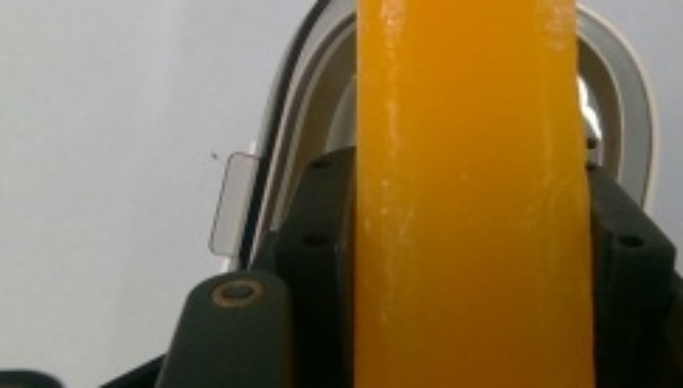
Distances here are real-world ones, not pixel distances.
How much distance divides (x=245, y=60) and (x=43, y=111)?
0.07 meters

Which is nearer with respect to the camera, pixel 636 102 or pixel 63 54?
pixel 636 102

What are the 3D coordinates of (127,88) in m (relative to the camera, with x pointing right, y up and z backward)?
(-0.066, 0.033, -0.200)

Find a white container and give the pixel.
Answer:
[633, 113]

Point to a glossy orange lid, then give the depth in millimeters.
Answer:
(465, 161), 82 millimeters

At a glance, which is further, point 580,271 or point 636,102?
point 636,102

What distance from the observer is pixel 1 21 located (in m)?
0.21

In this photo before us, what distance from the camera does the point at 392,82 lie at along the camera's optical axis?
0.281 ft

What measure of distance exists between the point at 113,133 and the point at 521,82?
14.9 cm

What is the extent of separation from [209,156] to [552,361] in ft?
0.45

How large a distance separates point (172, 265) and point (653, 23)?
0.535 ft

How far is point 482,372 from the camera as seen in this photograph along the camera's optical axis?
0.253 feet

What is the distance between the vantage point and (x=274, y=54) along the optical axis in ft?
0.63

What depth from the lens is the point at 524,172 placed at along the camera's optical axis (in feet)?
0.27

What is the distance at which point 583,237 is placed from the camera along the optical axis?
0.264 feet

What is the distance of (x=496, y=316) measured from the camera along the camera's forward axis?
0.08 m

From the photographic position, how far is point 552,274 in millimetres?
79

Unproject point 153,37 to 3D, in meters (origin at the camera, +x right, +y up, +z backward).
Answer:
(-0.058, 0.049, -0.201)

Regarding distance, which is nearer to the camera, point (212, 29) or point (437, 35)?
point (437, 35)
